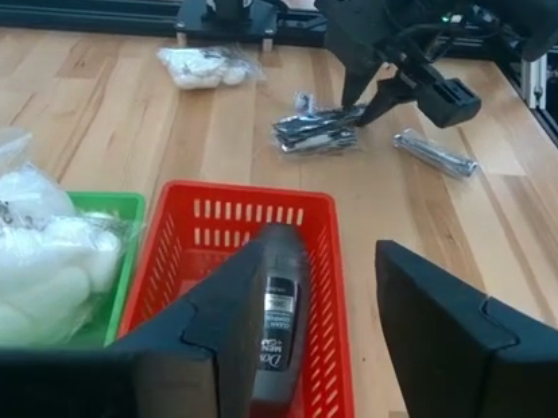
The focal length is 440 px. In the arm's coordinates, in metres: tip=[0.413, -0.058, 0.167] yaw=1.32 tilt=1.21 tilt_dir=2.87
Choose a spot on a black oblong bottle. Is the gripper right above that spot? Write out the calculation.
Black oblong bottle: at (281, 304)
Going straight down, the gripper lands: below the picture
Error right in the picture: about -0.006 m
Error up in the picture: about 0.075 m
Picture right, in the arm's axes = (cos(yaw), sin(yaw)) = (cos(1.32), sin(1.32)) = (0.248, 0.969)
Picture up, in the arm's axes = (-sin(yaw), cos(yaw)) = (-0.969, 0.248)
Move = error right * picture right + error up * picture up = -0.006 * (0.248, 0.969) + 0.075 * (-0.969, 0.248) = (-0.074, 0.013) m
Goal = tip + move = (0.413, -0.058) + (-0.074, 0.013) = (0.339, -0.045) m
Length of the move = sqrt((-0.074)^2 + 0.013^2) = 0.075 m
Lined up (within 0.02 m)? 0.075 >= 0.02, so no
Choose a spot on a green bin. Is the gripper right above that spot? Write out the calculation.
Green bin: at (130, 208)
Going straight down, the gripper lands: below the picture
Error right in the picture: about -0.104 m
Error up in the picture: about 0.127 m
Picture right, in the arm's axes = (cos(yaw), sin(yaw)) = (cos(1.32), sin(1.32)) = (0.248, 0.969)
Picture up, in the arm's axes = (-sin(yaw), cos(yaw)) = (-0.969, 0.248)
Move = error right * picture right + error up * picture up = -0.104 * (0.248, 0.969) + 0.127 * (-0.969, 0.248) = (-0.149, -0.069) m
Goal = tip + move = (0.413, -0.058) + (-0.149, -0.069) = (0.264, -0.127) m
Length of the move = sqrt((-0.149)^2 + (-0.069)^2) = 0.164 m
Lined up (within 0.02 m)? 0.164 >= 0.02, so no
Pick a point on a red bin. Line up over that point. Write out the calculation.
Red bin: at (318, 221)
Going straight down, the gripper lands: below the picture
Error right in the picture: about 0.018 m
Error up in the picture: about 0.135 m
Picture right, in the arm's axes = (cos(yaw), sin(yaw)) = (cos(1.32), sin(1.32)) = (0.248, 0.969)
Picture up, in the arm's axes = (-sin(yaw), cos(yaw)) = (-0.969, 0.248)
Move = error right * picture right + error up * picture up = 0.018 * (0.248, 0.969) + 0.135 * (-0.969, 0.248) = (-0.126, 0.051) m
Goal = tip + move = (0.413, -0.058) + (-0.126, 0.051) = (0.287, -0.007) m
Length of the move = sqrt((-0.126)^2 + 0.051^2) = 0.136 m
Lined up already (within 0.02 m)? 0.136 >= 0.02, so no
